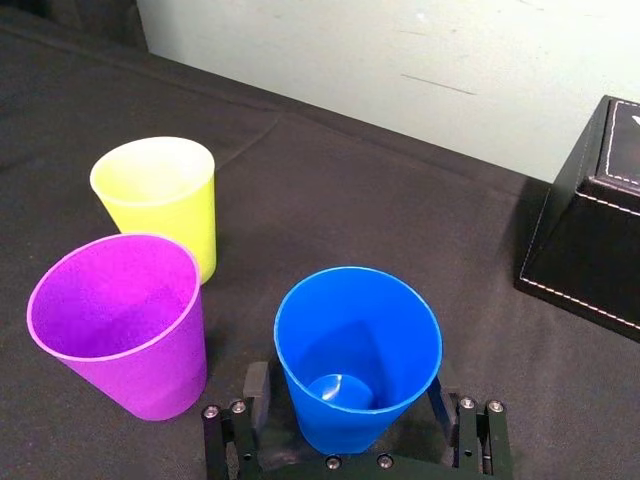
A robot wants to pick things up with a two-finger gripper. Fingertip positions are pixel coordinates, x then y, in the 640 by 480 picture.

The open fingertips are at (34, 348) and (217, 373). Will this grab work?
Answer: Yes

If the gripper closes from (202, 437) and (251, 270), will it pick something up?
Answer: No

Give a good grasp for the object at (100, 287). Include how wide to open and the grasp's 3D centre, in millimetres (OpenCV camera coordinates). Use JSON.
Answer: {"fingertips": [[31, 383], [225, 286]], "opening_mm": 86, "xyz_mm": [-83, 37, 175]}

